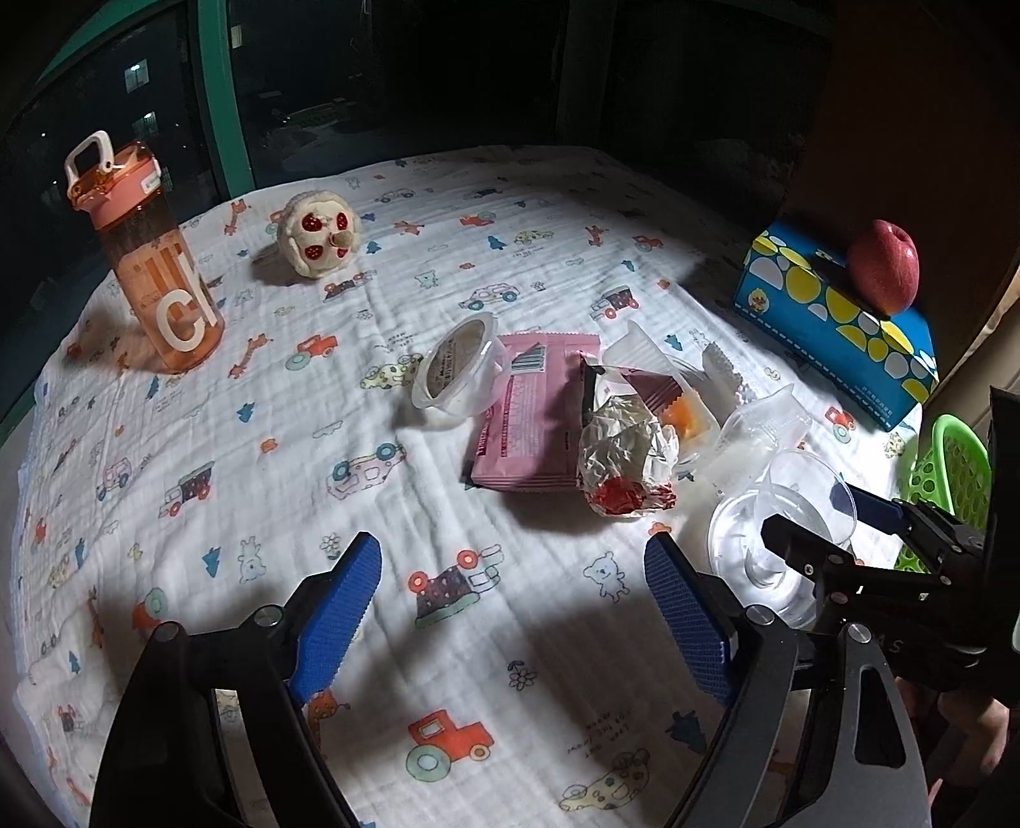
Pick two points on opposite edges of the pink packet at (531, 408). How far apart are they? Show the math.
Physical span ≈ 5.1 cm
Endpoints: (495, 403), (580, 417)
Span in pixels = √((580 − 495)² + (417 − 403)²) = 86 px
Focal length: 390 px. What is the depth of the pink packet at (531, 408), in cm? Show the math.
Depth = focal length × physical span ÷ span in pixels = 390 × 5.1 ÷ 86 = 23.1 cm
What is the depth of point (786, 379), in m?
0.284
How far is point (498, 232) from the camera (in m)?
0.390
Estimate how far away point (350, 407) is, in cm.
24.9
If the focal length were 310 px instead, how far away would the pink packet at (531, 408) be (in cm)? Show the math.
Depth = focal length × physical span ÷ span in pixels = 310 × 5.1 ÷ 86 = 18.4 cm
